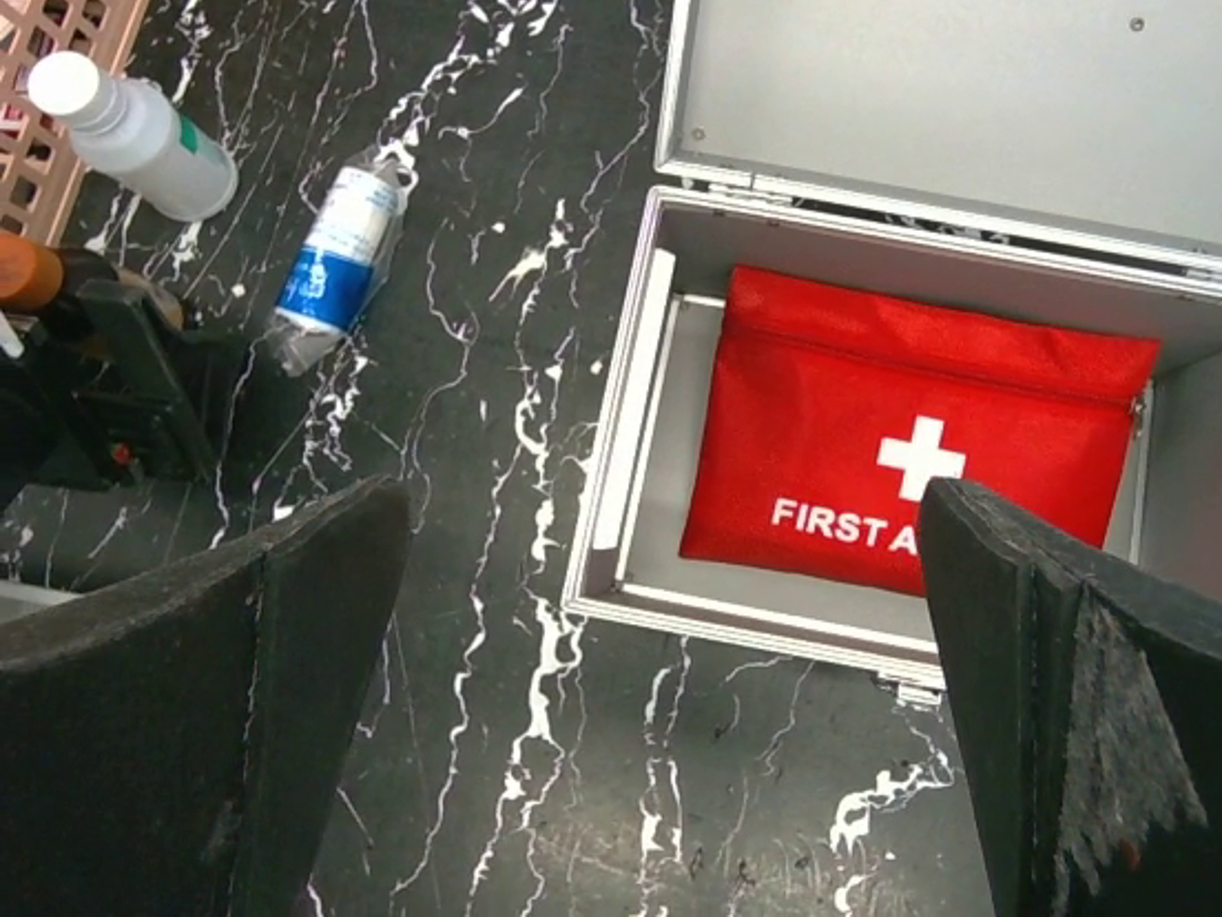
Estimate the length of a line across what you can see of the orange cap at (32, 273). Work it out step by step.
True span: about 2.7 cm
Edge pixels: (32, 242), (32, 311)
Span in the image = 311 - 242 = 69 px
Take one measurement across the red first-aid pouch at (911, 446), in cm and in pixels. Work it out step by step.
True span: about 18.1 cm
Edge pixels: (709, 410), (1117, 483)
Span in the image = sqrt((1117 - 709)^2 + (483 - 410)^2) = 414 px
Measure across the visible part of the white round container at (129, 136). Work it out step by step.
True span: about 4.2 cm
Edge pixels: (103, 170), (162, 96)
Span in the image = sqrt((162 - 103)^2 + (170 - 96)^2) = 95 px
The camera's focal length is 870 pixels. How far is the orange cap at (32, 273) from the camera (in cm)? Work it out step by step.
Depth = focal length * true span / span in the image = 870 * 2.7 / 69 = 34.0 cm
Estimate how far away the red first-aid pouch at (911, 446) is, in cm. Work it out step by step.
Depth = focal length * true span / span in the image = 870 * 18.1 / 414 = 38.0 cm
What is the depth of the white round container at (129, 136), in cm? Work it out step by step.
Depth = focal length * true span / span in the image = 870 * 4.2 / 95 = 38.5 cm
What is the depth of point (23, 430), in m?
0.320
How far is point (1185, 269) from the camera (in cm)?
32.2
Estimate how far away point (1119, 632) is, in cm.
8.1
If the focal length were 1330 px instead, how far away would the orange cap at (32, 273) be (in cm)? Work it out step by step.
Depth = focal length * true span / span in the image = 1330 * 2.7 / 69 = 52.0 cm
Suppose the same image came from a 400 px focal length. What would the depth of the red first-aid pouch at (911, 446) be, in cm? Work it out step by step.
Depth = focal length * true span / span in the image = 400 * 18.1 / 414 = 17.5 cm
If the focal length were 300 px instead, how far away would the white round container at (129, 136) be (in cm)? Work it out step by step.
Depth = focal length * true span / span in the image = 300 * 4.2 / 95 = 13.3 cm
